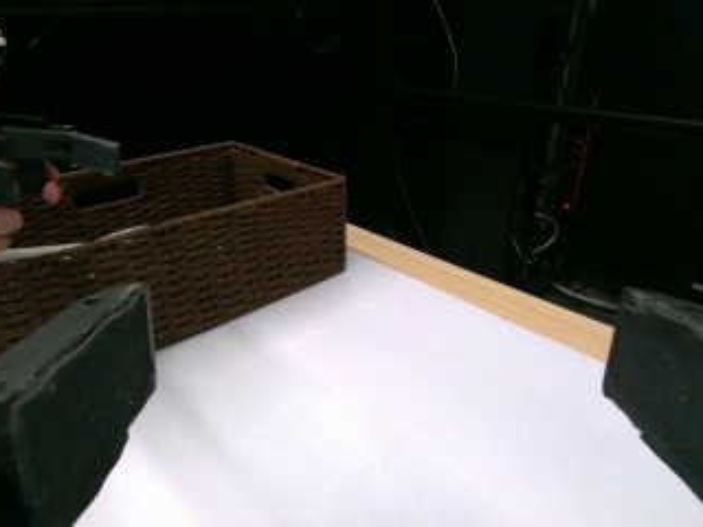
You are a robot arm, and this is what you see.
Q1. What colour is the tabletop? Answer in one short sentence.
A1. The tabletop is white.

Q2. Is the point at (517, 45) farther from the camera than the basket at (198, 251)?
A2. Yes.

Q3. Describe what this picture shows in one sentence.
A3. A brown woven basket sits on a white tabletop with a wooden edge, seen between two dark gripper jaws, with another gripper at the left and a dark background behind.

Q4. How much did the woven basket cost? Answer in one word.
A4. Unknown

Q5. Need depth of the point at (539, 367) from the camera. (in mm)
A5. About 433 millimetres.

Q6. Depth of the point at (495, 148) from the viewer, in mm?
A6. About 1502 millimetres.

